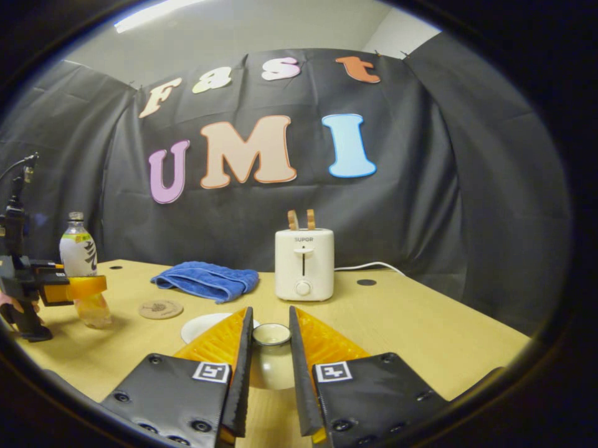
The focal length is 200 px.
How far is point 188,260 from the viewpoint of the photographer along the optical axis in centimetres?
77.3

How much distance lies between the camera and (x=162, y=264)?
0.774 meters

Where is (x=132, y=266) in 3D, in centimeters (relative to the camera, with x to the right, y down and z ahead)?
(-70.1, 20.6, 61.6)

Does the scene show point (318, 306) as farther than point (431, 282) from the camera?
No

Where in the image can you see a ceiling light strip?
(158, 14)

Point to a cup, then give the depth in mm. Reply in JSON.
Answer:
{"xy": [271, 348], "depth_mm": 102}

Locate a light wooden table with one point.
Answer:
[435,336]

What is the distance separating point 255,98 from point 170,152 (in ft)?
1.598

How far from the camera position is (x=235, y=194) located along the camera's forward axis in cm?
74.3

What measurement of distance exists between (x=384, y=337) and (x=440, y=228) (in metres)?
0.630

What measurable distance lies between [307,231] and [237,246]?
1.423 feet

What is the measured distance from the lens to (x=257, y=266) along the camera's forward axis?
762mm

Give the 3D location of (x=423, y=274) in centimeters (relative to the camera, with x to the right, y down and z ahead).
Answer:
(52.6, 23.0, 69.1)

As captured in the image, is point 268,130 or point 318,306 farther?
point 268,130

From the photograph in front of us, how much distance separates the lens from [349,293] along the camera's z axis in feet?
1.554

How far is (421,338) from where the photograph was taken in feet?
0.723

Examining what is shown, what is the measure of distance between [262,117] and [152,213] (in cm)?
72.6

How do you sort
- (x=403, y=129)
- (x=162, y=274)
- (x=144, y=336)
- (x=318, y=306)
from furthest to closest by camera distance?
1. (x=403, y=129)
2. (x=162, y=274)
3. (x=318, y=306)
4. (x=144, y=336)

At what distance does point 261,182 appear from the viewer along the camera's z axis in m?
0.734

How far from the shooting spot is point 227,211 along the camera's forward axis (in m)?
0.751
